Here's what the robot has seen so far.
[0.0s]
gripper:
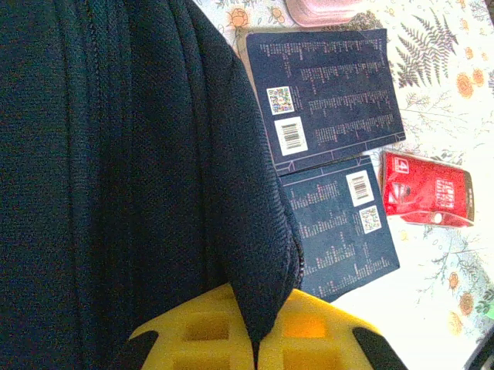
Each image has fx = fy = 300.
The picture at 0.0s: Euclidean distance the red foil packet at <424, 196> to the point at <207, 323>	0.362 meters
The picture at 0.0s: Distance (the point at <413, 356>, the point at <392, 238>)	0.142 meters
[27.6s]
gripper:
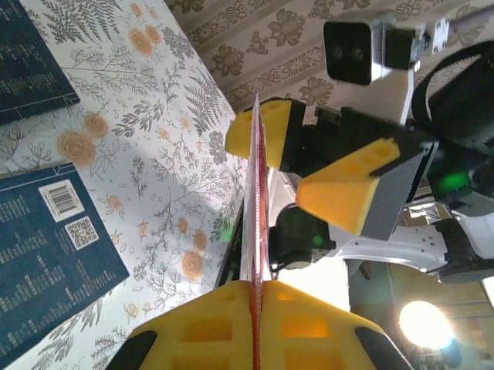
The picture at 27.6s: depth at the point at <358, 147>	0.215 meters
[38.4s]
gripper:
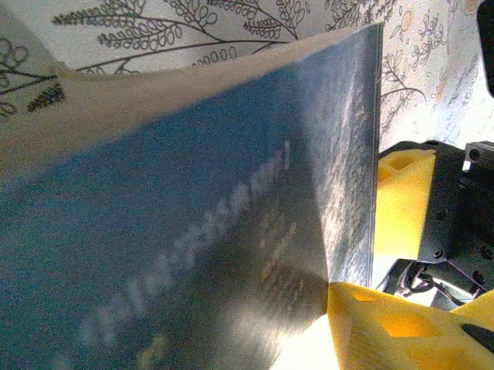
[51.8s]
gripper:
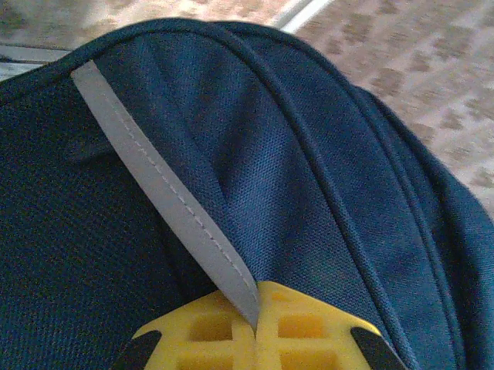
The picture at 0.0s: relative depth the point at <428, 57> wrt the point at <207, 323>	0.328 meters
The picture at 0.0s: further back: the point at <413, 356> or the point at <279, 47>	the point at <413, 356>
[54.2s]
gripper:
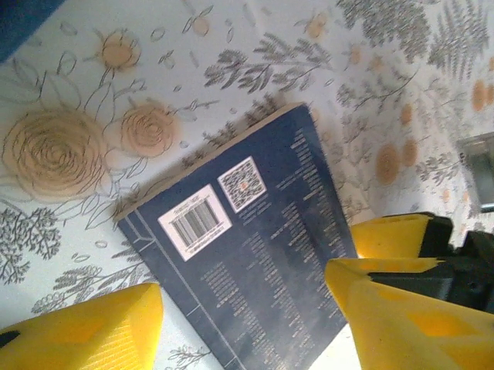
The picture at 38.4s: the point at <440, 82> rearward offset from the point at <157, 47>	0.139 meters
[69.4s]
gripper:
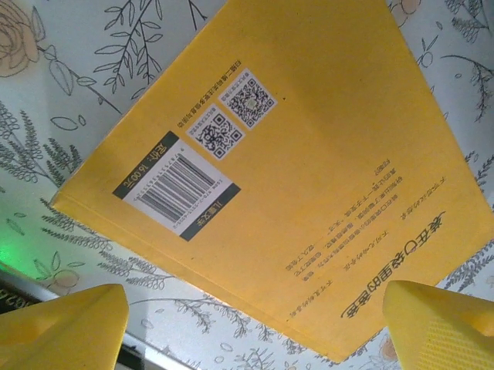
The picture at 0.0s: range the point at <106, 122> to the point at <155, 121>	0.015 meters
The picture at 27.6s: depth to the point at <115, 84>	0.375 meters
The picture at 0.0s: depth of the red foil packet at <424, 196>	0.358 meters
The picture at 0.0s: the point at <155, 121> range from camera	0.098 meters
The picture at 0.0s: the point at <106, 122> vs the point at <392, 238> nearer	the point at <106, 122>
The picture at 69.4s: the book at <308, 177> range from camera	0.135 meters
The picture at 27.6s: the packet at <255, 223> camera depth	0.092 meters
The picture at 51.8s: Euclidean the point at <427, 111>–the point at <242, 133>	0.689 meters
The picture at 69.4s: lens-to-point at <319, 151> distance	0.131 meters
